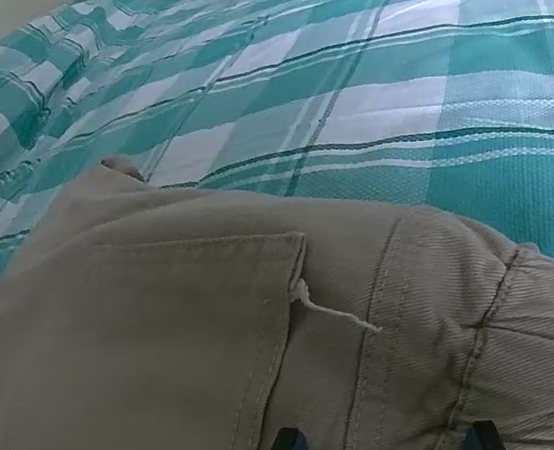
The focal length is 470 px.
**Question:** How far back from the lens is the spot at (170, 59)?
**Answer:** 653 millimetres

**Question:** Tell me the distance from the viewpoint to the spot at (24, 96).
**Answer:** 805 millimetres

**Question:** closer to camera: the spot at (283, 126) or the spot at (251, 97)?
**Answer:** The spot at (283, 126)

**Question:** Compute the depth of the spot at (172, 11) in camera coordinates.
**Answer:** 1034 millimetres

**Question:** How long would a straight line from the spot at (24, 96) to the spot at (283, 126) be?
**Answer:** 722 millimetres

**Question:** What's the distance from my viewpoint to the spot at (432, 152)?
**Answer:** 237 millimetres

